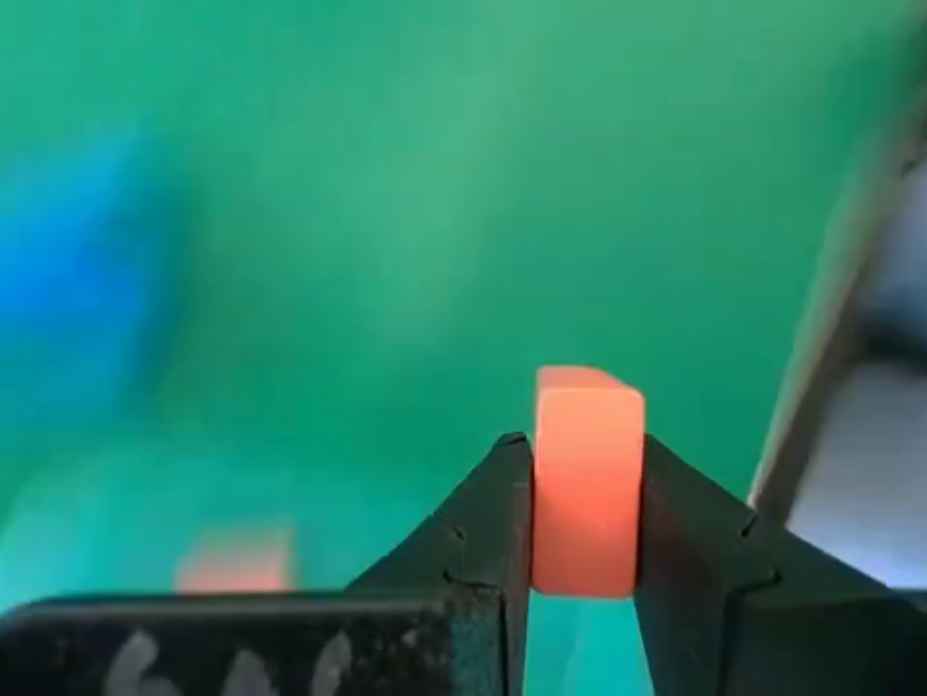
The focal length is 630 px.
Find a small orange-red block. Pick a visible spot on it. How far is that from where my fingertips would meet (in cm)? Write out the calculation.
Where the fingertips would meet: pixel (577, 462), depth ≈ 11.0 cm
Small orange-red block: pixel (585, 473), depth ≈ 8.6 cm
Ahead = object depth − fingertip depth = 8.6 − 11.0 = -2.4 cm
Right of the fingertips ≈ -0.1 cm
Down from the fingertips ≈ -0.2 cm
Distance = √(ahead² + right² + down²) = √((-2.4)² + (-0.1)² + (-0.2)²) = 2.4 cm
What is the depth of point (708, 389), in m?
0.27
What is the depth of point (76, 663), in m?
0.04
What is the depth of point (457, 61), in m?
0.23
